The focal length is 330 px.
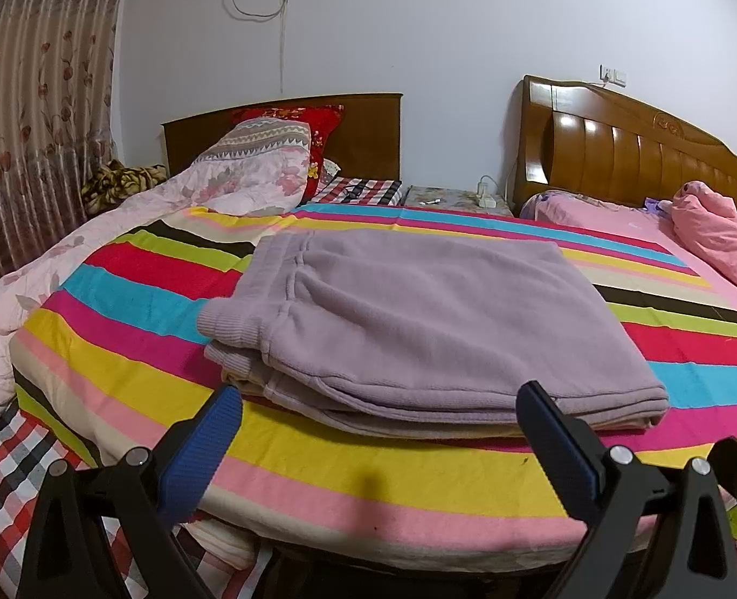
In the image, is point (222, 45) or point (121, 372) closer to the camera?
point (121, 372)

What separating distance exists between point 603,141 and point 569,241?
1241mm

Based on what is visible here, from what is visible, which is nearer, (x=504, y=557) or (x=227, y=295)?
(x=504, y=557)

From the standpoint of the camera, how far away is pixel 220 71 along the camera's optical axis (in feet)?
4.81

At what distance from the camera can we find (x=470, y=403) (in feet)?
0.51

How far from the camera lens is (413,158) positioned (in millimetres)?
1592

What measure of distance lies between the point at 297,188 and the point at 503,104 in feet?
3.65

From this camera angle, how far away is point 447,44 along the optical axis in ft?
4.10

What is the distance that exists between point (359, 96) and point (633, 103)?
147.4 centimetres

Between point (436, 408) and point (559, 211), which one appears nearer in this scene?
point (436, 408)

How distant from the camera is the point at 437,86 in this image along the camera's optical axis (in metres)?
1.38

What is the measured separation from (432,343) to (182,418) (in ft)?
0.57

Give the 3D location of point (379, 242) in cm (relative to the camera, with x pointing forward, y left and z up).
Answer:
(29.9, -1.0, 5.1)

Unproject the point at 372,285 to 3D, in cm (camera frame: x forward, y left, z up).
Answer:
(23.3, -0.3, 1.0)

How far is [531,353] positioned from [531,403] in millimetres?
104

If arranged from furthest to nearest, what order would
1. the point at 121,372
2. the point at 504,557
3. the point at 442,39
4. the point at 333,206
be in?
the point at 442,39, the point at 333,206, the point at 121,372, the point at 504,557

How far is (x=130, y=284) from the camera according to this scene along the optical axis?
1.154 ft

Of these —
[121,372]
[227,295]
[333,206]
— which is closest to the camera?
[121,372]

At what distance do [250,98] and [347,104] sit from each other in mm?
580

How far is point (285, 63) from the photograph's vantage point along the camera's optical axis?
4.655ft

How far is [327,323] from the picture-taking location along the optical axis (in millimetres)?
196

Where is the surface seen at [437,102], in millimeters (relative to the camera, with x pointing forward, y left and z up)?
(1423, -336, 978)

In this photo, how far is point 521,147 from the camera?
1417 mm
